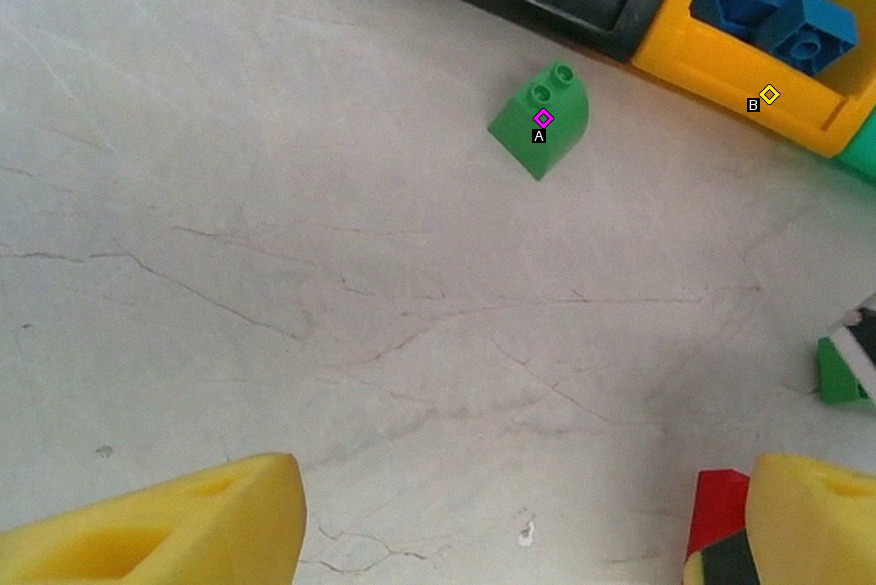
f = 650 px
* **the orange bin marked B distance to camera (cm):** 30.5
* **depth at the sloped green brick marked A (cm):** 25.8
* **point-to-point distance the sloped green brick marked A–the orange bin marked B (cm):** 12.0
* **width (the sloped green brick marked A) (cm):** 4.1
